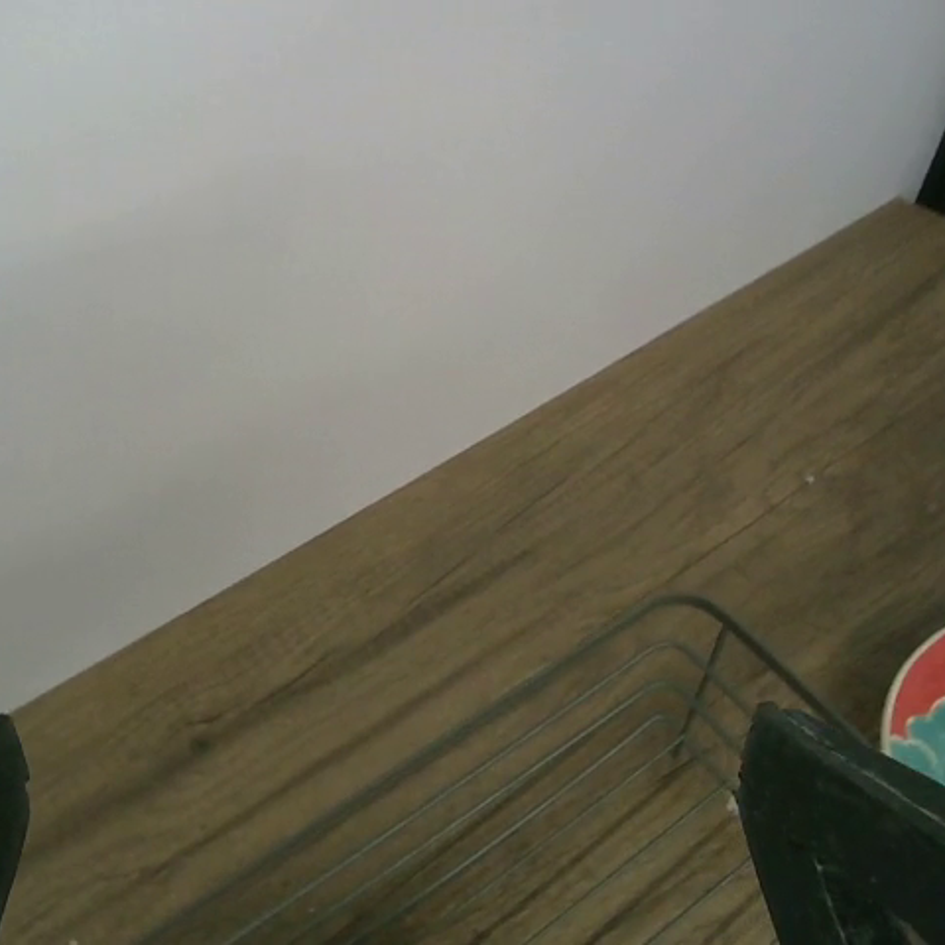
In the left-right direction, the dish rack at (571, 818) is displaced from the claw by 10.3 centimeters to the right.
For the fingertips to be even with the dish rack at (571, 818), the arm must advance 22.2 centimeters.
